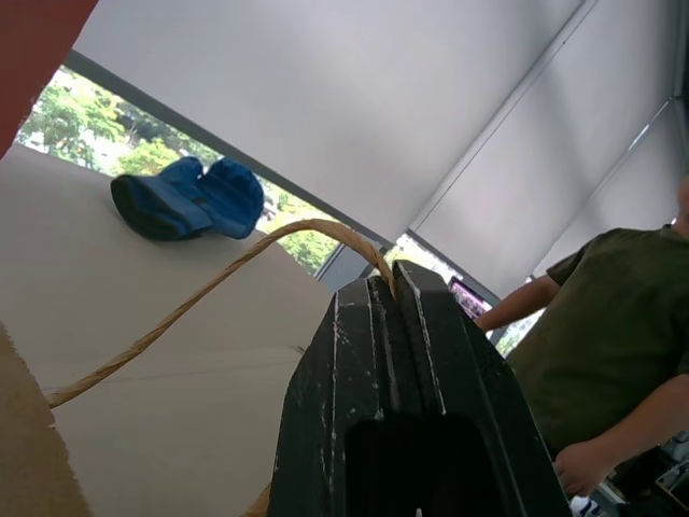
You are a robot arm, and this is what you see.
closer one? the spot at pixel (193, 123) / the spot at pixel (160, 225)
Answer:
the spot at pixel (160, 225)
Work out how far the spot at pixel (160, 225) is from the spot at pixel (356, 243). (in mm)
Answer:
about 454 mm
Which sits further from the lens, the spot at pixel (631, 359) or the spot at pixel (359, 332)?
Answer:
the spot at pixel (631, 359)
What's the camera depth reading for the spot at pixel (492, 117) (mm)?
Answer:
about 1539 mm
Please tell me the depth of the spot at pixel (544, 285) as seen from the camera. (in mm)
Answer:
about 1155 mm
i need the depth for the spot at pixel (356, 243)
(in mm)
Answer:
about 96 mm
If I drew a straight line from the spot at pixel (631, 359) to the spot at pixel (193, 123), how long would it be (mm)?
Answer:
about 1022 mm
